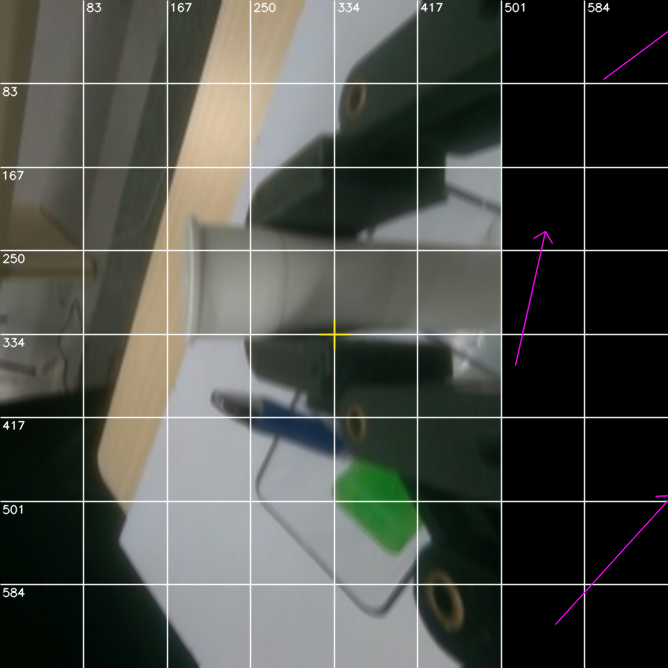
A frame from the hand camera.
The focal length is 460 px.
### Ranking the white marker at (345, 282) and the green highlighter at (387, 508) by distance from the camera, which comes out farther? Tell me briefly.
The more distant is the green highlighter.

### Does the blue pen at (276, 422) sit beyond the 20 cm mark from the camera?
no

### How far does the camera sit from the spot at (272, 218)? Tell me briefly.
Looks like 7.9 cm.

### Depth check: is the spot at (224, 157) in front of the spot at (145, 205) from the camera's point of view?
yes

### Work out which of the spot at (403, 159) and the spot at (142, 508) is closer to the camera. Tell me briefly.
The spot at (403, 159), I think.

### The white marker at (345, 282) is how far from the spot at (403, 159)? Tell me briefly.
The distance is about 2.1 cm.

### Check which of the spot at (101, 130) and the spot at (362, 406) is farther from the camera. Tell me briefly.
It would be the spot at (101, 130).

